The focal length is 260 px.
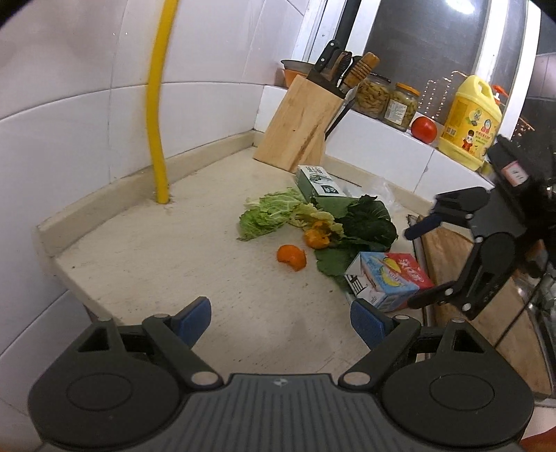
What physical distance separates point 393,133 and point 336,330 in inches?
19.49

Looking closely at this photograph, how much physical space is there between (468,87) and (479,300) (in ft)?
1.753

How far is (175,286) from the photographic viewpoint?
0.807 ft

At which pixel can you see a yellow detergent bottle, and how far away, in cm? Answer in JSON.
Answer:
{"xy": [469, 122], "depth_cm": 43.2}

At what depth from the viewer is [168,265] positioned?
0.264 meters

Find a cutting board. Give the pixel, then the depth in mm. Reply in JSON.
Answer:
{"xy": [487, 313], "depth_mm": 305}

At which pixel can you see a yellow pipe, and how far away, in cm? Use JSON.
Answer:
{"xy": [156, 122], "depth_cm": 29.2}

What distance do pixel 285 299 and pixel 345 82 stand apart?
1.357 ft

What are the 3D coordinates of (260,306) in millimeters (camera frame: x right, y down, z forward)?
(-20, 65, 256)

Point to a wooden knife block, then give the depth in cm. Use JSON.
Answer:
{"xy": [299, 125], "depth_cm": 49.9}

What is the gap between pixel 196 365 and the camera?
0.065 meters

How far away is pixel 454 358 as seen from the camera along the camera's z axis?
59 millimetres

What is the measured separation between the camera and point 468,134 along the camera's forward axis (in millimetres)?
449

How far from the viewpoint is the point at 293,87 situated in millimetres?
457

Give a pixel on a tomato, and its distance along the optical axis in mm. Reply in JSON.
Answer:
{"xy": [424, 129], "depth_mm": 514}

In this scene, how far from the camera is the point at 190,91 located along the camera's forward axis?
0.349 m

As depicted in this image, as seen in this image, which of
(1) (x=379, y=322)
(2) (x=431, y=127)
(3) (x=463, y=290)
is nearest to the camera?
(1) (x=379, y=322)

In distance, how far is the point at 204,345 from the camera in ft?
0.675

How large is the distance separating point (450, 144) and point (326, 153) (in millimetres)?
318

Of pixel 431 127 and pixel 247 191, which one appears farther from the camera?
pixel 431 127

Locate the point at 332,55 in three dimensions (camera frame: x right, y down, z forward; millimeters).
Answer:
(106, -383, 421)

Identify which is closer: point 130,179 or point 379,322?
point 379,322

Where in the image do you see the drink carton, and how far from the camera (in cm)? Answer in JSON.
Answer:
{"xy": [389, 278], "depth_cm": 26.5}
